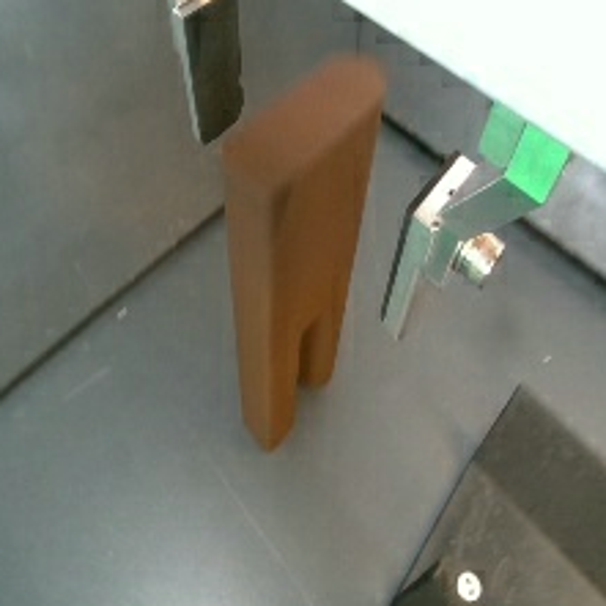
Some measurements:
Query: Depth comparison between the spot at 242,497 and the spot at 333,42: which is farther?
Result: spot at 333,42
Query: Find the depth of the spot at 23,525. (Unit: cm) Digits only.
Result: 21.5
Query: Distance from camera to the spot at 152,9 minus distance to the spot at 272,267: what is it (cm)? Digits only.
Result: 13.2
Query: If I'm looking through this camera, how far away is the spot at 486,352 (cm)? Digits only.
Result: 27.9
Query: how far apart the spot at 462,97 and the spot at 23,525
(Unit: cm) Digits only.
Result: 36.3
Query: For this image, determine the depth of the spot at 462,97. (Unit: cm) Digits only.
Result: 33.9
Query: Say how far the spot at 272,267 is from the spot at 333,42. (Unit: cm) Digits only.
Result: 27.2
